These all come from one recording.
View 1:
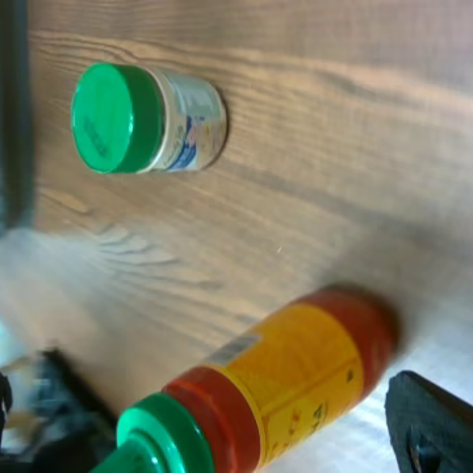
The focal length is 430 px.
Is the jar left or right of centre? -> left
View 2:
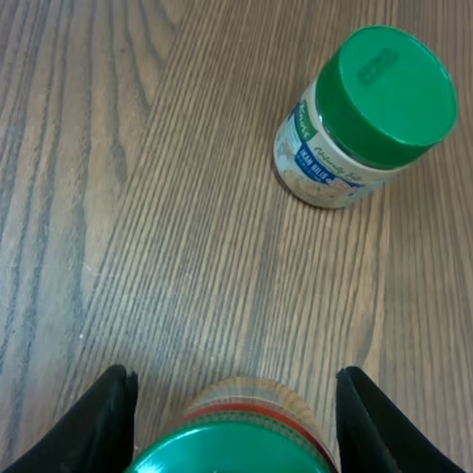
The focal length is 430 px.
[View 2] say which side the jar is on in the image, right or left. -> right
